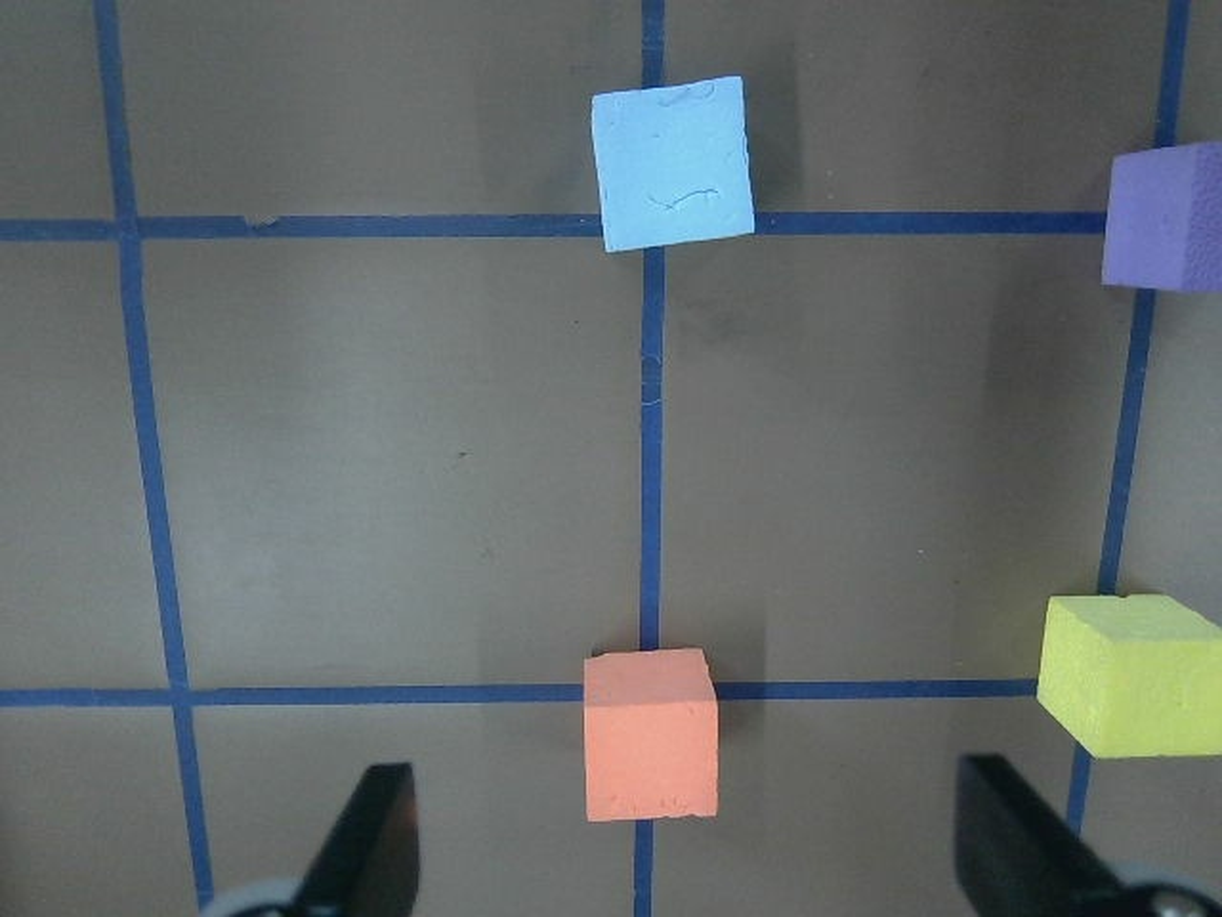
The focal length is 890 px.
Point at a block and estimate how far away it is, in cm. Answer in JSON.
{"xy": [652, 702], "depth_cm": 40.1}
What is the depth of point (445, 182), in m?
0.403
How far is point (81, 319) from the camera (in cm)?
41.4
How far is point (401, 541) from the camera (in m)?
0.441
